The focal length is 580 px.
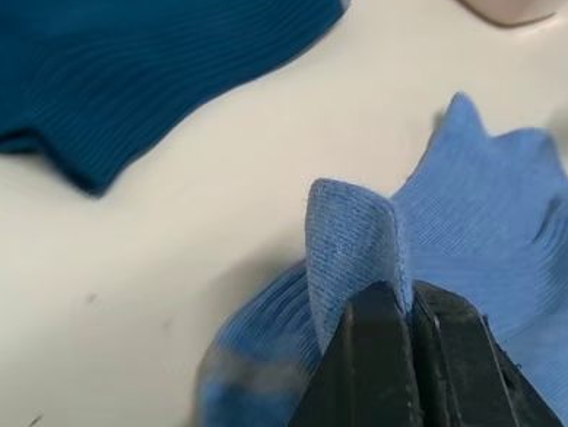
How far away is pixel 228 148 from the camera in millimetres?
181

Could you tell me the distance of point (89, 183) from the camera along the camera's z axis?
5.89 inches

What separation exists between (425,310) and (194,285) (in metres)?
0.075

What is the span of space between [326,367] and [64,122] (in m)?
0.114

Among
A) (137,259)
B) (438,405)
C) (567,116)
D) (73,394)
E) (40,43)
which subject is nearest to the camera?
(438,405)

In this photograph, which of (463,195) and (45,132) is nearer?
(45,132)

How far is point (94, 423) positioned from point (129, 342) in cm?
1.9

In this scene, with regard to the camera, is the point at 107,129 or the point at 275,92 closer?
the point at 107,129

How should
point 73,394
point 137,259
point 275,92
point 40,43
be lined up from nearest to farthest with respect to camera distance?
point 73,394 < point 137,259 < point 40,43 < point 275,92

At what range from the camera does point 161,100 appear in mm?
180

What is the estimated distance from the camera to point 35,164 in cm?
15.0

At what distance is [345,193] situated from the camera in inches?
4.53

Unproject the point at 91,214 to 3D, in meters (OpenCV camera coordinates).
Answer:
(-0.046, 0.000, 0.146)

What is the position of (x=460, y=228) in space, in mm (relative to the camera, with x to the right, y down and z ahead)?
(58, 5, 188)

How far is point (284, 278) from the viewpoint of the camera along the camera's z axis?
149mm

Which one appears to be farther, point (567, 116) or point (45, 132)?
point (567, 116)

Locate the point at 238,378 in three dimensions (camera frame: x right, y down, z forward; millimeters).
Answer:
(-10, 36, 128)

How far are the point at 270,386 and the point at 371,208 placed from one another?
0.160 ft

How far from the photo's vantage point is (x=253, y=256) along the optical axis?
154 millimetres

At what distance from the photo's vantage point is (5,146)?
147mm

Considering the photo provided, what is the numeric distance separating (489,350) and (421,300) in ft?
0.045

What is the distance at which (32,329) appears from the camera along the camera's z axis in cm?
12.2
